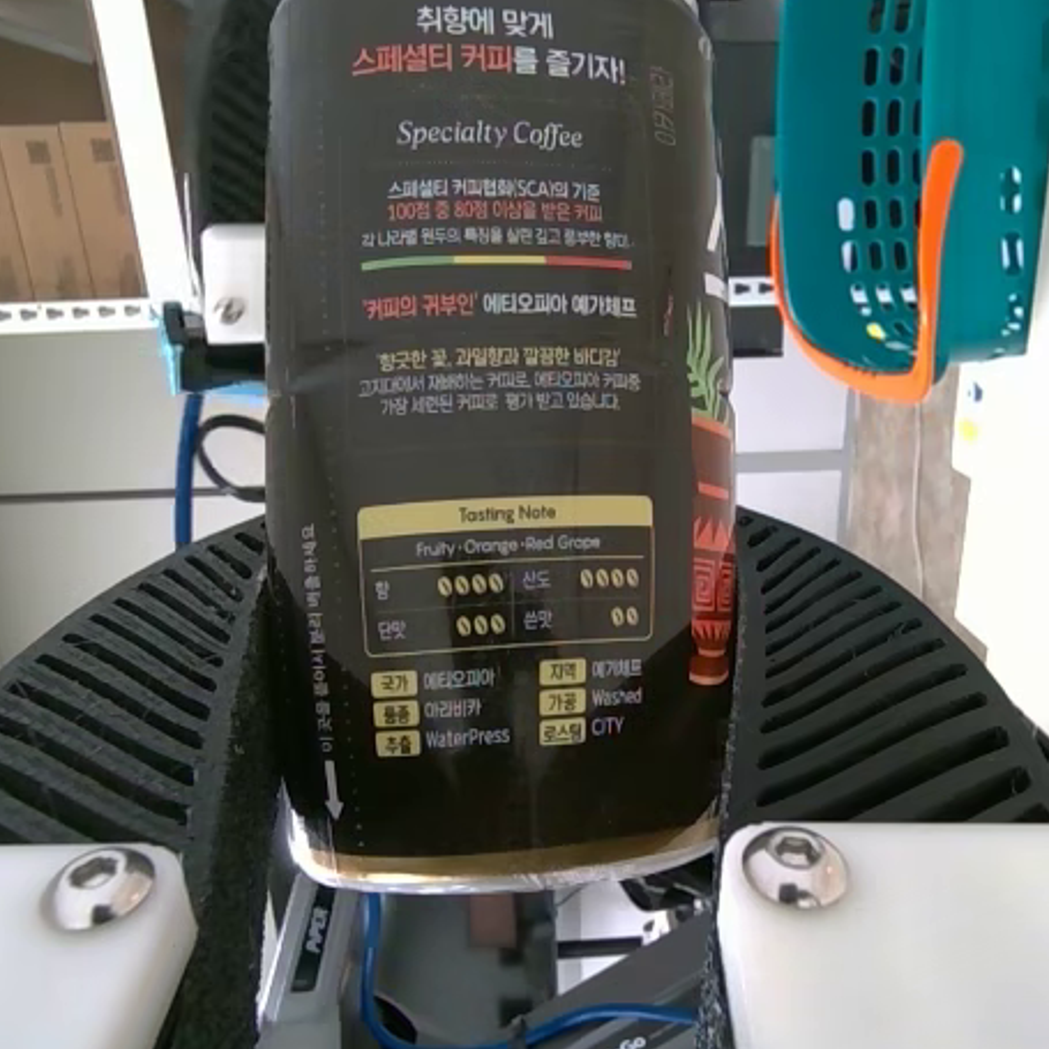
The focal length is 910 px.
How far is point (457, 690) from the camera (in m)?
0.094
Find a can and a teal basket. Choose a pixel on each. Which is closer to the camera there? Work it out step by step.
Can: at (501, 420), depth ≈ 9.5 cm
Teal basket: at (927, 190), depth ≈ 43.4 cm
Compare the depths: 9.5 < 43.4
Answer: can
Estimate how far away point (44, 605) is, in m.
3.090
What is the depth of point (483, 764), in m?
0.094
